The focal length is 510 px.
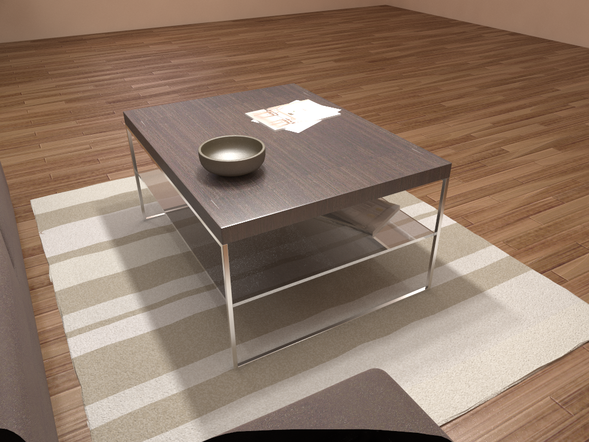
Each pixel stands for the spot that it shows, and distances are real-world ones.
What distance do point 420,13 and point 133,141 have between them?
5765mm

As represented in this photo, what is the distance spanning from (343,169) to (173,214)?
28.9 inches

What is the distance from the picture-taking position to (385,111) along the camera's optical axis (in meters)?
3.89

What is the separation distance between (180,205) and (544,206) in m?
1.84

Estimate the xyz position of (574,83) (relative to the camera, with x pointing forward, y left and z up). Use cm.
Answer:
(452, -248, 122)

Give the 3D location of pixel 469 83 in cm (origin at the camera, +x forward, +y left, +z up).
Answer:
(452, -155, 122)

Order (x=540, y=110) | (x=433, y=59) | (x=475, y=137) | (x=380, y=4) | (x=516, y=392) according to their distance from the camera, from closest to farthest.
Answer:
(x=516, y=392), (x=475, y=137), (x=540, y=110), (x=433, y=59), (x=380, y=4)

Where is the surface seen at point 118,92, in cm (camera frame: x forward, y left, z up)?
(431, 149, 109)

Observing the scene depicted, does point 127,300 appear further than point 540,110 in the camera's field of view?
No

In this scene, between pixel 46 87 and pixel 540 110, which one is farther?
pixel 46 87

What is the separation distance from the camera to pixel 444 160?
1.77 m

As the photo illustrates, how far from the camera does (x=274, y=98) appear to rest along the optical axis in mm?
2373

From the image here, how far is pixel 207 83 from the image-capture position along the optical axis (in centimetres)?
453

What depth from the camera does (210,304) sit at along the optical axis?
1.97m

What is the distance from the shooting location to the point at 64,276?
2.13 m

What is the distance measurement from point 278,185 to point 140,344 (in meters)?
0.76

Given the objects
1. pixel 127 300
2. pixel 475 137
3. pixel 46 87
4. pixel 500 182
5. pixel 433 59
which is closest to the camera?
pixel 127 300

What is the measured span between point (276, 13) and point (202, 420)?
23.0 ft

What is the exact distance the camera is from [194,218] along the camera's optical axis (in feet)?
6.58

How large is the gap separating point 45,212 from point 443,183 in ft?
6.40

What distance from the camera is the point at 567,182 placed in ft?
9.40

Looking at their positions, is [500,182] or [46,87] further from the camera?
[46,87]

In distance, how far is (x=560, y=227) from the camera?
2457mm
